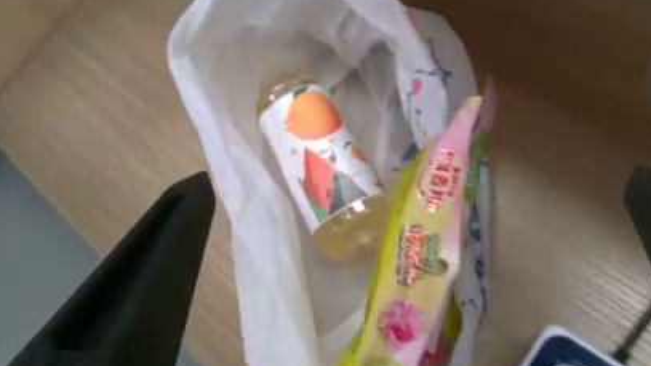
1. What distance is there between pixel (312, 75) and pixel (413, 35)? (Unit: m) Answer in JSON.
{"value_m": 0.101}
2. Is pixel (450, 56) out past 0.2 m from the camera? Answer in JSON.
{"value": true}
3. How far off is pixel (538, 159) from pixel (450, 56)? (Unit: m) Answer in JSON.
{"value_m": 0.101}
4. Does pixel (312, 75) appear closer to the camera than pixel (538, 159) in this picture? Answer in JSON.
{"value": false}
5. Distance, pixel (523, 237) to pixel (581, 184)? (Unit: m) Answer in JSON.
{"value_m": 0.057}
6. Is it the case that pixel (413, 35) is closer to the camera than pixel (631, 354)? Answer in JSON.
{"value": false}
